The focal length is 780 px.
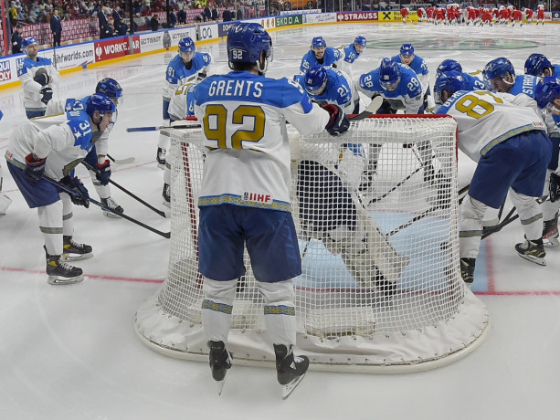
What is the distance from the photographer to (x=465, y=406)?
428 cm

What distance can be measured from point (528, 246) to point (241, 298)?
8.92 ft

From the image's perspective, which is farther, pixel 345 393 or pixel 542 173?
pixel 542 173

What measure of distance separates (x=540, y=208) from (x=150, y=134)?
7.55 meters

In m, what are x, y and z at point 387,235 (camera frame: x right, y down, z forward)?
(0.75, 0.18, 5.44)

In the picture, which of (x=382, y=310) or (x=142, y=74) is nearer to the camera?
(x=382, y=310)

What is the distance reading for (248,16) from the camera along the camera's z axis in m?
35.3

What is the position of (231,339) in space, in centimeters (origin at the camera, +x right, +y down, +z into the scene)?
(-29, 80, 494)

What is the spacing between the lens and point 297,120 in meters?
4.15

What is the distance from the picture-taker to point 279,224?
13.8ft

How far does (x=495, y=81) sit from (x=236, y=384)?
3.45 meters

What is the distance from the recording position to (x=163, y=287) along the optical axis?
18.8ft

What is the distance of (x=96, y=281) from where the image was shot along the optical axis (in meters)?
6.46

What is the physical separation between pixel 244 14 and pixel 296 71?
641 inches

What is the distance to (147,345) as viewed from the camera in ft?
17.0

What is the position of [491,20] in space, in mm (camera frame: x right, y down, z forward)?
(10020, -9010, 36203)

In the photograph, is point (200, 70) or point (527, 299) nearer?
point (527, 299)

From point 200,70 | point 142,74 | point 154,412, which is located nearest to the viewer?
point 154,412

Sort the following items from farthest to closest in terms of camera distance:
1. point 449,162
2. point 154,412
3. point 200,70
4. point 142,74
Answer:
point 142,74
point 200,70
point 449,162
point 154,412

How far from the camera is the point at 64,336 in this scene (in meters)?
5.48

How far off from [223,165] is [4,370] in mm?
2042

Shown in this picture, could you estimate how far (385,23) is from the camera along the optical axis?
39667mm

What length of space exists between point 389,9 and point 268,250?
3974 centimetres
